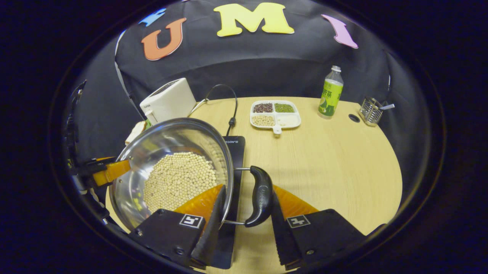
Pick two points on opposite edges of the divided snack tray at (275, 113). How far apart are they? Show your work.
Actual size ≈ 16.4 cm
Opposite edges: (249, 117), (300, 117)
Size in pixels = 300 − 249 = 51 px
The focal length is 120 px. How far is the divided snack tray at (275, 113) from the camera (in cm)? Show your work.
Distance from the camera = focal length × actual size ÷ size in pixels = 120 × 16.4 ÷ 51 = 38.6 cm
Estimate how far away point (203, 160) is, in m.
0.21
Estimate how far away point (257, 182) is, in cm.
12.1
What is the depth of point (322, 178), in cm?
22.7
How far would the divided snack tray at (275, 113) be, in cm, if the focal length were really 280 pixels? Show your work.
Distance from the camera = focal length × actual size ÷ size in pixels = 280 × 16.4 ÷ 51 = 90.0 cm
